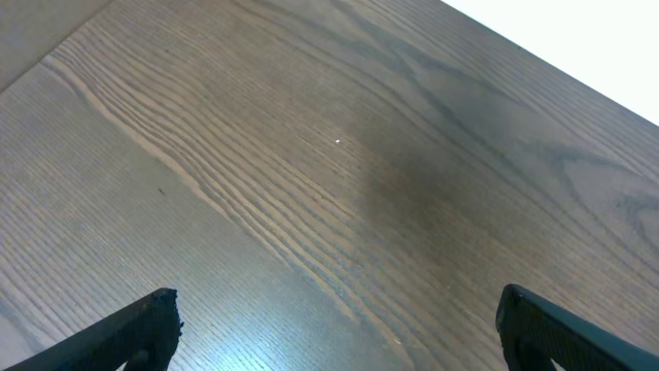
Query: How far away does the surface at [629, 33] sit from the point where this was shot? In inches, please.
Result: 13.9 in
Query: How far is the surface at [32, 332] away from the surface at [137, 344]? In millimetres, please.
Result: 328 mm
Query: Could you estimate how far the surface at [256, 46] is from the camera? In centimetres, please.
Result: 38.2 cm
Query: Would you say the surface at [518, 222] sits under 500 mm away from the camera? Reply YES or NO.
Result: YES
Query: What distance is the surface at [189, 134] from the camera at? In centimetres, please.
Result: 35.1 cm
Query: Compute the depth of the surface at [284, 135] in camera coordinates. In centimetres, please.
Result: 35.1 cm
